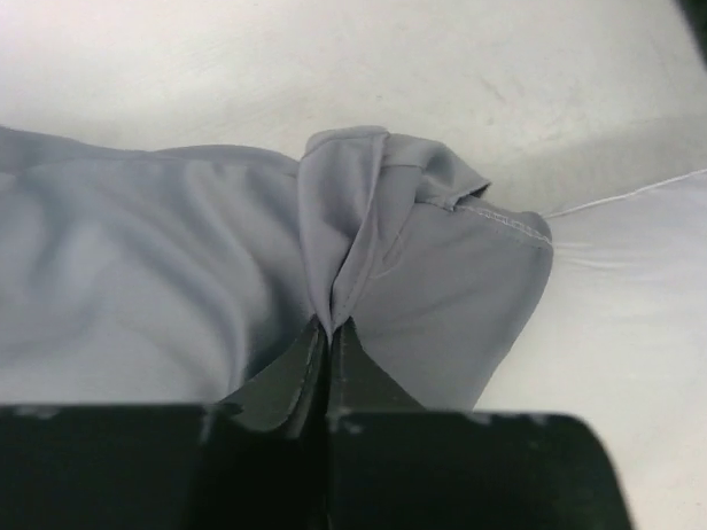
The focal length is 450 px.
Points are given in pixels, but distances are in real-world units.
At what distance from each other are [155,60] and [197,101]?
0.046m

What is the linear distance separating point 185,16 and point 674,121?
15.12 inches

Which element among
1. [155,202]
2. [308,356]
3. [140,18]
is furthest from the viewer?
[140,18]

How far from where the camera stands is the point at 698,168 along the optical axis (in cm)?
34.7

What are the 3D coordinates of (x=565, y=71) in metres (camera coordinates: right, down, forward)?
(0.162, -0.148, 0.346)

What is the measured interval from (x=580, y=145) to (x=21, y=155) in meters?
0.382

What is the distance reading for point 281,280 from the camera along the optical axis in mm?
231

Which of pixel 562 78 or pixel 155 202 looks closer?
pixel 155 202

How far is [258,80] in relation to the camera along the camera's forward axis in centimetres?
34.5

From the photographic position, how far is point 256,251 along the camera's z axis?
23.3 cm

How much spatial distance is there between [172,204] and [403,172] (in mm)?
126

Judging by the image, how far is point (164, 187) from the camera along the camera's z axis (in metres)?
0.248

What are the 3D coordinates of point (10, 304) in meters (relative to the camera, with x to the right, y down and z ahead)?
(-0.191, 0.022, 0.248)

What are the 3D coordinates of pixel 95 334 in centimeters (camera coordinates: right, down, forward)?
(-14.0, 3.8, 24.3)

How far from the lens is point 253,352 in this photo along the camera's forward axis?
22.5 cm

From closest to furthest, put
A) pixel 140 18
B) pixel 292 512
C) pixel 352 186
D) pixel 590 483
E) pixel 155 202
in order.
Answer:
1. pixel 590 483
2. pixel 292 512
3. pixel 352 186
4. pixel 155 202
5. pixel 140 18

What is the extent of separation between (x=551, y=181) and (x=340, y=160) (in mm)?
215

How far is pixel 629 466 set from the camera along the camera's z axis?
0.348 m

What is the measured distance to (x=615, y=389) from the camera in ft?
1.139

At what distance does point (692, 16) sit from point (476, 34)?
0.522 ft

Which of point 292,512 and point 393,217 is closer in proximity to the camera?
point 292,512

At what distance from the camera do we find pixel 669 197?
1.138 feet
